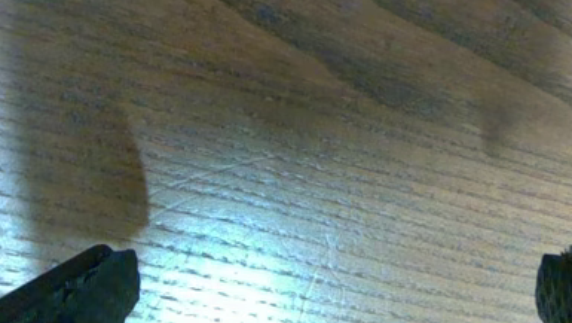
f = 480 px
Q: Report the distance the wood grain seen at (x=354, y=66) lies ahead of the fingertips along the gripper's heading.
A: 0.032 metres
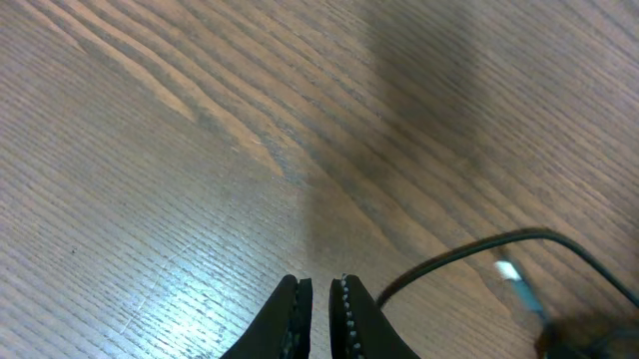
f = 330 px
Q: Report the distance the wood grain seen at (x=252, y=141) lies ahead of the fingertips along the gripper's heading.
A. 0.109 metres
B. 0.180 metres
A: A.
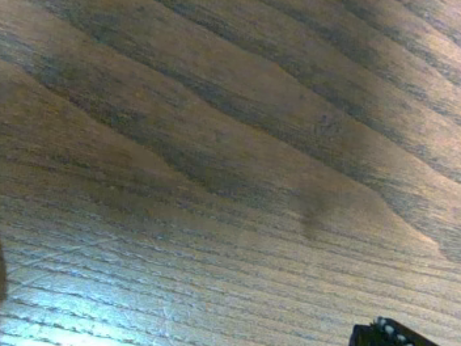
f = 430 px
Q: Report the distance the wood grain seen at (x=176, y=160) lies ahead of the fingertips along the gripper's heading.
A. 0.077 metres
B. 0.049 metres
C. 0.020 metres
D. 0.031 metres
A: D.
